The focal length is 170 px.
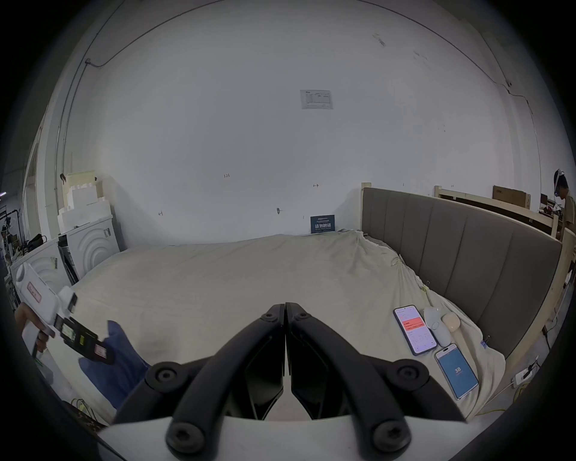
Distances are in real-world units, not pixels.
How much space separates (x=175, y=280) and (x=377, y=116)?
64.83 inches

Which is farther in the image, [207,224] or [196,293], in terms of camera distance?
[207,224]

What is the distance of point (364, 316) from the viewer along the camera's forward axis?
0.412 meters

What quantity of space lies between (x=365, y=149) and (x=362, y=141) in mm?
63

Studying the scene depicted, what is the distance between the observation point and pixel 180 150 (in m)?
1.019

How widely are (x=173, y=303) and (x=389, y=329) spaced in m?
0.706

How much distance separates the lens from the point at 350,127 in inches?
40.06

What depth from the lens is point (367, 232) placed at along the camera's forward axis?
39.27 inches

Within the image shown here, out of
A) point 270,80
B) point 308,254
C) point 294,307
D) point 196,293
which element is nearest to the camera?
point 294,307

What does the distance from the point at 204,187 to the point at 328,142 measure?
0.931m

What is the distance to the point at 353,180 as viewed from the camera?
1.129 metres

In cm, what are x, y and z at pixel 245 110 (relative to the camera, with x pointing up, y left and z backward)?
(83.4, 29.6, -96.4)

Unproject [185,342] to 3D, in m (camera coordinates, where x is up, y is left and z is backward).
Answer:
(-0.309, 0.284, -0.349)

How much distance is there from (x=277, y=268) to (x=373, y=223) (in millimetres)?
616

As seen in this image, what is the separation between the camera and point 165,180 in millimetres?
1075

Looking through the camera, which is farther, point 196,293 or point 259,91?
point 259,91

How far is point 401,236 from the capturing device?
640mm

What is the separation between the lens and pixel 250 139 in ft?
3.385

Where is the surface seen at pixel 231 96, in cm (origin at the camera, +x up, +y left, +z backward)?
(95.6, 40.3, -92.5)

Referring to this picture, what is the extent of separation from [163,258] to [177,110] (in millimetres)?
1109

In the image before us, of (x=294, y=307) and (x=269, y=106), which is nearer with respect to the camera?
(x=294, y=307)

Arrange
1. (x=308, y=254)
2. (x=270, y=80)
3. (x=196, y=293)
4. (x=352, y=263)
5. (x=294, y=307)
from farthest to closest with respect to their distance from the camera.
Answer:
1. (x=270, y=80)
2. (x=308, y=254)
3. (x=352, y=263)
4. (x=196, y=293)
5. (x=294, y=307)

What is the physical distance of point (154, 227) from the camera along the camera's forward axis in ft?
3.862
